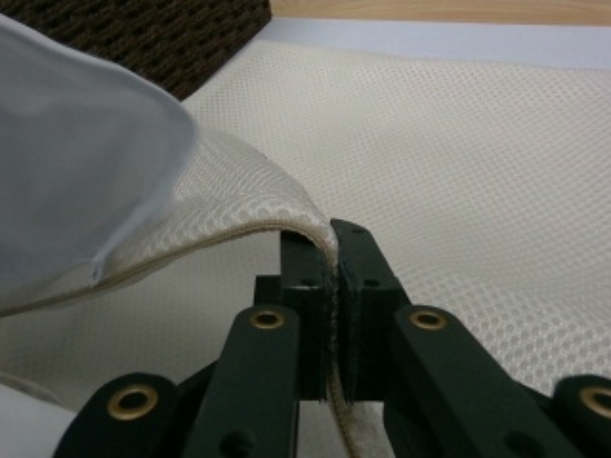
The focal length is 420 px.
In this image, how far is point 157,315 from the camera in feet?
0.630

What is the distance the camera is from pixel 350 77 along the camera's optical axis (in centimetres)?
30.0

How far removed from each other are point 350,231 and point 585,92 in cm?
21.5

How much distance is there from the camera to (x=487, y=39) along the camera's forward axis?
12.51 inches

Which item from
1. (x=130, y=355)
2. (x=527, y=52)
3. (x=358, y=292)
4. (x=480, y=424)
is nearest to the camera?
(x=480, y=424)

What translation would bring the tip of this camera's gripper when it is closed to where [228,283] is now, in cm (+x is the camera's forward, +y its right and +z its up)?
(8.9, -4.1, -2.0)

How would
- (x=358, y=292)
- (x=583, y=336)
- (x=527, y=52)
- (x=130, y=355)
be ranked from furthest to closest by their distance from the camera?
(x=527, y=52) > (x=130, y=355) > (x=583, y=336) > (x=358, y=292)

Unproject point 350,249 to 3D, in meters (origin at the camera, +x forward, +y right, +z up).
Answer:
(0.093, 0.010, -0.004)

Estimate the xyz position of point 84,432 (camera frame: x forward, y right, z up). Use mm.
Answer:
(50, -27, -25)

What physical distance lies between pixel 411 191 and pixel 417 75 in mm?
104

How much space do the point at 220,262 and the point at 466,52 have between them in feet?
0.790

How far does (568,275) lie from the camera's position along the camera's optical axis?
17.6cm

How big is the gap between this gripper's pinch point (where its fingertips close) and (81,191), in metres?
0.081

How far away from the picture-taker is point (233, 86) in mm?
330

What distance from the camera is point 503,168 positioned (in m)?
0.223

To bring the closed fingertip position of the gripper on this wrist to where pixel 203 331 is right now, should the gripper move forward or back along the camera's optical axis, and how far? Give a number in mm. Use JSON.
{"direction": "forward", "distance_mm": 73}

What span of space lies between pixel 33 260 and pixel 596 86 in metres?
0.296

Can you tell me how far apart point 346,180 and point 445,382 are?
0.188m

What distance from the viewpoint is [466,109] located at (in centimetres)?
25.7

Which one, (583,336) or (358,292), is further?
(583,336)

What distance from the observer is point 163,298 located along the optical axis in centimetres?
19.8

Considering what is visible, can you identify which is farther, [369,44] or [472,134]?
[369,44]

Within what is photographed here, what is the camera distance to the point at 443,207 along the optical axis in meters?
0.213

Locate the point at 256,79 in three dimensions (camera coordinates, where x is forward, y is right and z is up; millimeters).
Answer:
(329, -39, 120)

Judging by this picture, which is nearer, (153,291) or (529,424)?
(529,424)

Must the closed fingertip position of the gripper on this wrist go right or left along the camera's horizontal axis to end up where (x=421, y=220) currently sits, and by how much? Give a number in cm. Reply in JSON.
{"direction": "right", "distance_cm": 5.4}

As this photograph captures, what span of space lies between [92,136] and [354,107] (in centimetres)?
19.2
